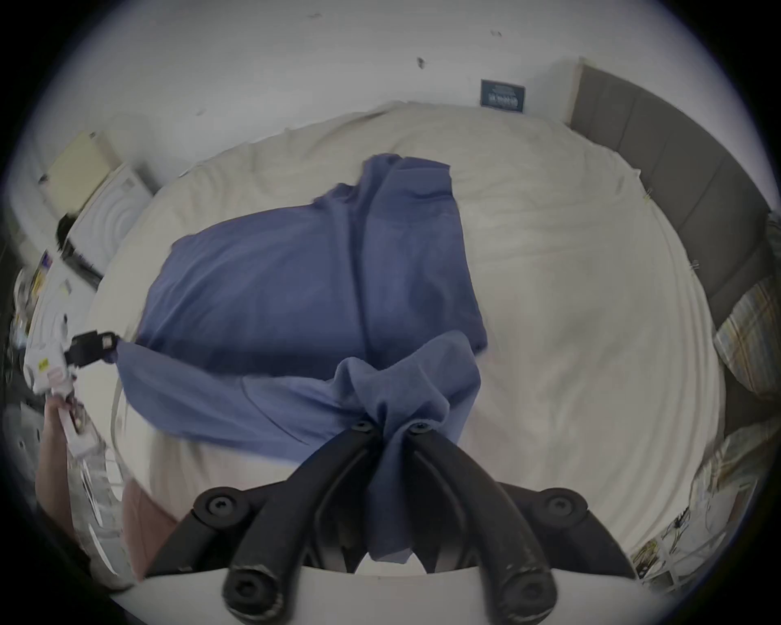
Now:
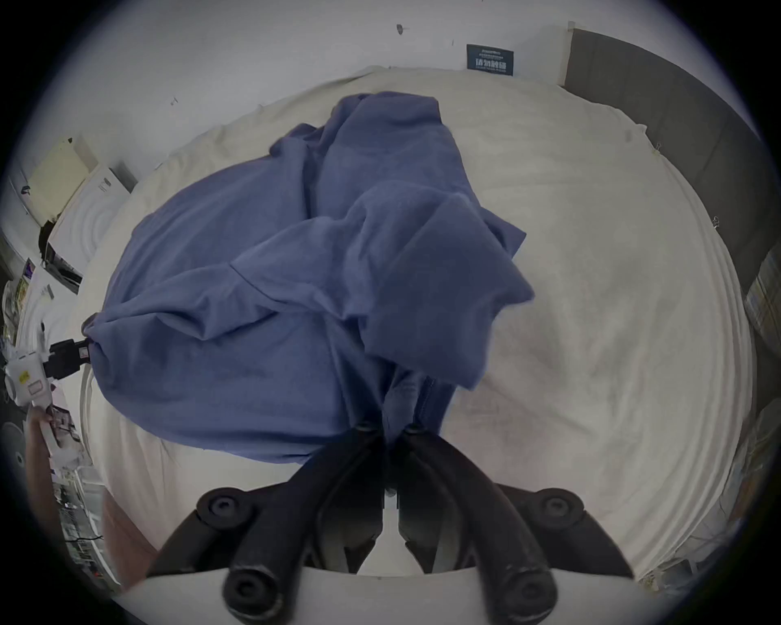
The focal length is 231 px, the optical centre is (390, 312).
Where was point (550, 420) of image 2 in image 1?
[507, 422]
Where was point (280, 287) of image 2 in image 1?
[341, 331]
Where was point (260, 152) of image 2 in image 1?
[302, 199]
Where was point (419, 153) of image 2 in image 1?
[436, 231]
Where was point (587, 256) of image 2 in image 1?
[548, 315]
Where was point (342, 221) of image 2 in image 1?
[383, 289]
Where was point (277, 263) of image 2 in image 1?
[338, 315]
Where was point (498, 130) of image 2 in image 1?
[500, 199]
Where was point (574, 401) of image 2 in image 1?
[524, 411]
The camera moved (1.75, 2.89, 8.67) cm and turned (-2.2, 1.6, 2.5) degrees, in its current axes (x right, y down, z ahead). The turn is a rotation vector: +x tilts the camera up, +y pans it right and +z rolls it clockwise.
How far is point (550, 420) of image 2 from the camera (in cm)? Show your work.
Match in image 1: (507, 422)
Lens distortion: too large to triangulate
Estimated depth ≈ 9.7 cm
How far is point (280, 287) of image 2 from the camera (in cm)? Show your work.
Match in image 1: (341, 331)
Lens distortion: too large to triangulate
Estimated depth ≈ 14.1 cm
